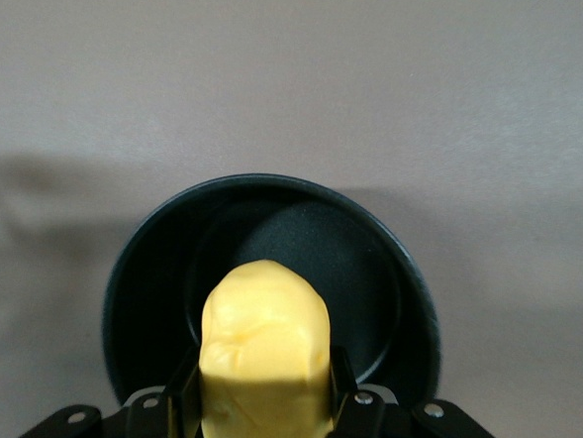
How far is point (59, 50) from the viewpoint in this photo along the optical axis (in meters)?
0.283

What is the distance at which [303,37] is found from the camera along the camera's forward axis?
0.254 metres

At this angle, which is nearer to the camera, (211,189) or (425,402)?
(425,402)

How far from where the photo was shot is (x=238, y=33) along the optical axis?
26.0 centimetres

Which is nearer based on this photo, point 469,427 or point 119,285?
point 469,427

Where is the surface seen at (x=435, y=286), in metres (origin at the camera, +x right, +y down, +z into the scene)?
(0.094, 0.045, 0.250)

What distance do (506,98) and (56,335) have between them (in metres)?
0.364

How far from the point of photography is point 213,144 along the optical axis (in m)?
0.269

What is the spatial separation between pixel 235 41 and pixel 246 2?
0.086 feet

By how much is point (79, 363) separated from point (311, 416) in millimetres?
244

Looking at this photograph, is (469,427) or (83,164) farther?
(83,164)

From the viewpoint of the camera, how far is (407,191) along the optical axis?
0.249 metres

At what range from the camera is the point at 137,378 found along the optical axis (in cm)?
21.2

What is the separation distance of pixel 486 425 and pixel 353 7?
0.949 ft

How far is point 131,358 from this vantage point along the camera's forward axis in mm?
213

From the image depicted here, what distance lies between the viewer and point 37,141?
0.956ft

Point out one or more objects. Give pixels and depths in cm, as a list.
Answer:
- potato (266, 355): 13.1 cm

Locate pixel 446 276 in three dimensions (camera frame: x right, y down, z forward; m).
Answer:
(0.102, 0.038, 0.249)
